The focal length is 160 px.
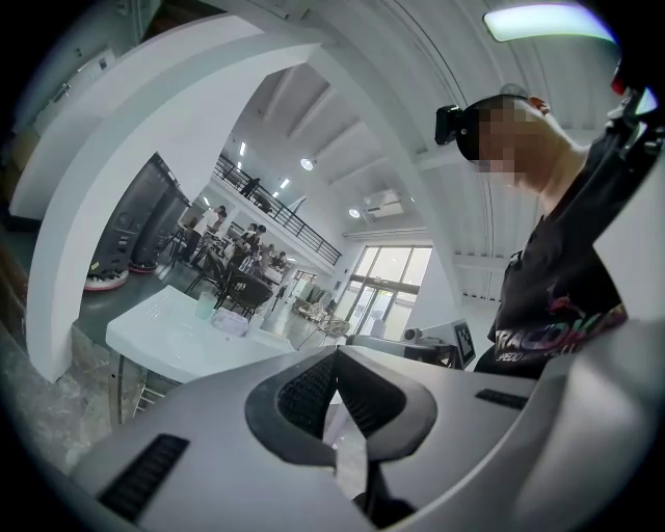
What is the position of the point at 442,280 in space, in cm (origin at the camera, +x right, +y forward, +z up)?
(299.2, 386.2, -38.0)

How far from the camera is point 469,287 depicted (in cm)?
279.3

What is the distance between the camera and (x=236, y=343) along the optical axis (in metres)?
0.563

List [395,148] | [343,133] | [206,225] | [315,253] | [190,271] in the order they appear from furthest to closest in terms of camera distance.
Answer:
1. [315,253]
2. [343,133]
3. [206,225]
4. [190,271]
5. [395,148]

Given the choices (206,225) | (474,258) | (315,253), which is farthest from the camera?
(315,253)

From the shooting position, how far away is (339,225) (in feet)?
24.727

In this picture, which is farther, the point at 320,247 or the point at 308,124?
the point at 320,247

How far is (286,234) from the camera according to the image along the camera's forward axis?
602.5 cm

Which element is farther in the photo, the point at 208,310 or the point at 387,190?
the point at 387,190

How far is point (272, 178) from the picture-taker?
6.376 meters

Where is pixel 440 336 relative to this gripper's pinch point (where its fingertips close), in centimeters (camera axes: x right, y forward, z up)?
(13.2, 6.5, -3.9)

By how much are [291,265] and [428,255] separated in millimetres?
5385

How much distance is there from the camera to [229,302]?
7.561 feet

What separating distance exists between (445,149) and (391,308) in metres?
4.621

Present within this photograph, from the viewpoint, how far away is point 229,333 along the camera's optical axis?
0.582 m

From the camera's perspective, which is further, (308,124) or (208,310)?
(308,124)

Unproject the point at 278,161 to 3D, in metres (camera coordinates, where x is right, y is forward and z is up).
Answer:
(-2.431, 5.937, 4.612)

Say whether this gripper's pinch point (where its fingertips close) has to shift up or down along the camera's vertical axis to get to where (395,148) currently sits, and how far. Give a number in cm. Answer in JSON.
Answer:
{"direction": "up", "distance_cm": 116.4}

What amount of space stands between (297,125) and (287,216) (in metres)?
3.663

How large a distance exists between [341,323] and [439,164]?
2158 millimetres

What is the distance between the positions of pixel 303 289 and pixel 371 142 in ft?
20.164

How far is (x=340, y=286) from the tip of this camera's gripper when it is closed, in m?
6.603

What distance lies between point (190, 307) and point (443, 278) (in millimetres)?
4938

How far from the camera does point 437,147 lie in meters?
1.139

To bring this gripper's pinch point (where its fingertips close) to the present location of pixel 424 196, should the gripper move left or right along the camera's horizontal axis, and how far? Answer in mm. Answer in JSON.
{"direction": "right", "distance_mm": 994}

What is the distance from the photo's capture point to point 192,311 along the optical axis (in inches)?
20.23

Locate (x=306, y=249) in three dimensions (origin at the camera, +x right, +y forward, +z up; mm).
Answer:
(-1197, 6530, 697)
